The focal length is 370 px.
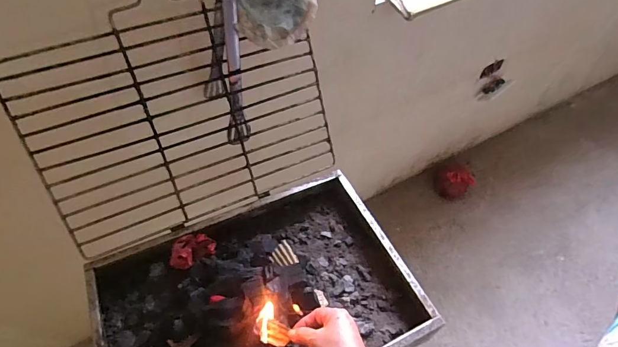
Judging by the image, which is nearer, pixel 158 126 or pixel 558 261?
pixel 158 126

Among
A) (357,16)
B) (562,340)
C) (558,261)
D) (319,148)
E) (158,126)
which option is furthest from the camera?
(558,261)

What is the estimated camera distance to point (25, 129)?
461mm

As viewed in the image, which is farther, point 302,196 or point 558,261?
point 558,261

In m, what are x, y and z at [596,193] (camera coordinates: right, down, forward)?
(1.326, 0.090, 1.821)

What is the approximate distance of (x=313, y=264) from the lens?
0.647 m

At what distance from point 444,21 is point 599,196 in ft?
4.378

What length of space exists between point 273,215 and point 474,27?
892 mm

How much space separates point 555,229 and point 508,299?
0.467 m

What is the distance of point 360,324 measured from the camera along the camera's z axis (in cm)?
57.9

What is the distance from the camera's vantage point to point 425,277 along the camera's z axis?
1460mm

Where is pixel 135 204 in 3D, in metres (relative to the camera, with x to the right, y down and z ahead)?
(-0.276, 0.049, 0.564)

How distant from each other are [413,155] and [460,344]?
71.9 centimetres

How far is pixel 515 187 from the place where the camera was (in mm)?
1790

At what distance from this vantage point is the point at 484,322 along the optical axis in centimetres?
139.0

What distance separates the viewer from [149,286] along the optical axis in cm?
59.3

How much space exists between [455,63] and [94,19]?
1.063 metres

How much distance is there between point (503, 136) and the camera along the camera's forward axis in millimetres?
1936

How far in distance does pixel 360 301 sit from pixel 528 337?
3.554 feet

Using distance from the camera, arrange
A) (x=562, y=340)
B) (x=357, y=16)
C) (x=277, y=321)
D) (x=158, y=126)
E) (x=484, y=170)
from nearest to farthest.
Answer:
(x=277, y=321), (x=158, y=126), (x=357, y=16), (x=562, y=340), (x=484, y=170)

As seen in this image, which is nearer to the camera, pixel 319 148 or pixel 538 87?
pixel 319 148

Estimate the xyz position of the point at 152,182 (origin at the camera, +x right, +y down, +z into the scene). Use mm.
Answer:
(-250, 14, 565)

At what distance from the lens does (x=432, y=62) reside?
3.787ft
